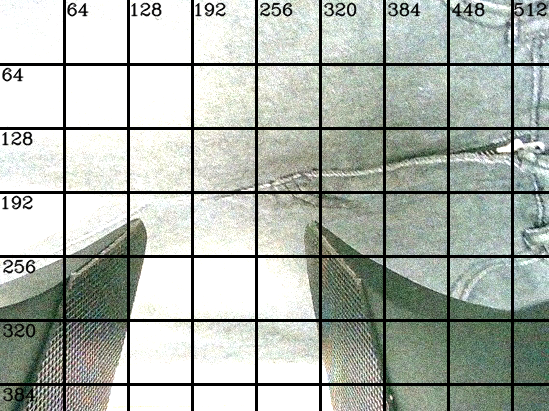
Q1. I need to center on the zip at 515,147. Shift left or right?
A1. right

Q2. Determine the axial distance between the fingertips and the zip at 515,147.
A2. 2.4 inches

